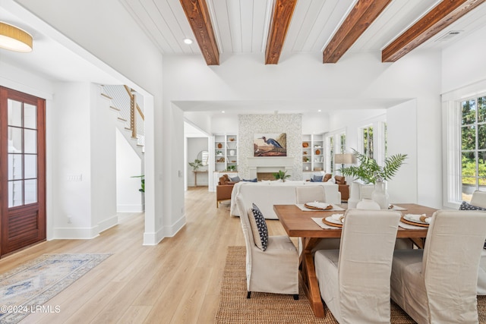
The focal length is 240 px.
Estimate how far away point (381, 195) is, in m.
2.359
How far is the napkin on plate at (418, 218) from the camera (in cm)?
210.2
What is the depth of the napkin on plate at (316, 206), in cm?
273.0
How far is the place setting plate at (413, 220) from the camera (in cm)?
207.2
